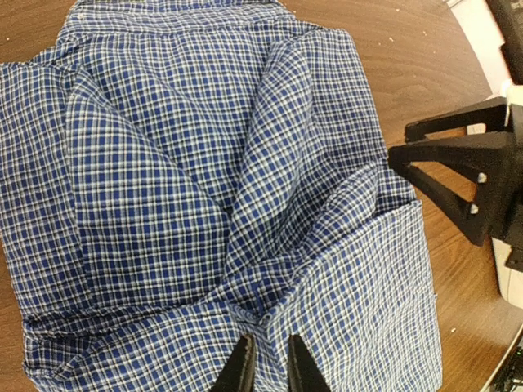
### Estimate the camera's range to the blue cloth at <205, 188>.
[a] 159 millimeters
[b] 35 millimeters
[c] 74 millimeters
a

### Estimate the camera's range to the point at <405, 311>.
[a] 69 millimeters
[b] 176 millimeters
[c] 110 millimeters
b

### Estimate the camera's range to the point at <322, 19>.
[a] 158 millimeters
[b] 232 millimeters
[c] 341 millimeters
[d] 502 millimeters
b

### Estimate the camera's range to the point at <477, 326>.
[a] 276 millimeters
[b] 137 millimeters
a

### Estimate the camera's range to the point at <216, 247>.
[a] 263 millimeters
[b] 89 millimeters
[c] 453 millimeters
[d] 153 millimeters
d

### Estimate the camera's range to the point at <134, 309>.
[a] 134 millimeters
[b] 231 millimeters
a

